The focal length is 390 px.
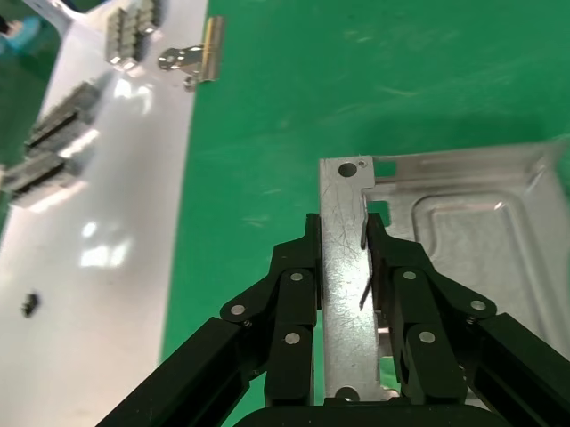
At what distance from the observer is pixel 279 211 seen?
0.257m

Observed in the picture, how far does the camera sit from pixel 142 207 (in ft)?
1.692

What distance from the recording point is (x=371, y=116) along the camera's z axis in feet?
0.820

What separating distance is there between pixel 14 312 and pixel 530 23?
0.703 m

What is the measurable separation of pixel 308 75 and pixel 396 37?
0.223ft

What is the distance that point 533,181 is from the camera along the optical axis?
18.6cm

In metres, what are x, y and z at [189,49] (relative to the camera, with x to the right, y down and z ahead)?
(-0.087, -0.151, 0.366)

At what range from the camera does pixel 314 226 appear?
0.152m

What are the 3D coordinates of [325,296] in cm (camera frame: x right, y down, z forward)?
(1.5, 3.0, 13.9)

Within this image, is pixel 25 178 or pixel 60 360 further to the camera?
pixel 25 178

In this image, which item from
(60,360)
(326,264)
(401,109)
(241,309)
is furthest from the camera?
(60,360)

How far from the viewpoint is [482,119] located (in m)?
0.214

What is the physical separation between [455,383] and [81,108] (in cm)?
69.9

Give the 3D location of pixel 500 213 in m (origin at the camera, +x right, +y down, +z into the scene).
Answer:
(0.109, 0.000, 0.188)

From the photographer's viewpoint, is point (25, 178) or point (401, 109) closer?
point (401, 109)

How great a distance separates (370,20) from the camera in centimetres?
28.2

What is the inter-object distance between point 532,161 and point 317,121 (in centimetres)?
13.8

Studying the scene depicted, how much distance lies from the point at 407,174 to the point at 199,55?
247 millimetres

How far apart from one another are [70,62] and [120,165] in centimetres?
31.9

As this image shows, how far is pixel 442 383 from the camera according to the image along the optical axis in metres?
0.079

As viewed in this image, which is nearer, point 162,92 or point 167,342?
point 167,342

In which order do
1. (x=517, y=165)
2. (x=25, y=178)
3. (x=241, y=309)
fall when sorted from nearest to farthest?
(x=241, y=309), (x=517, y=165), (x=25, y=178)

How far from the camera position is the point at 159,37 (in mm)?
630
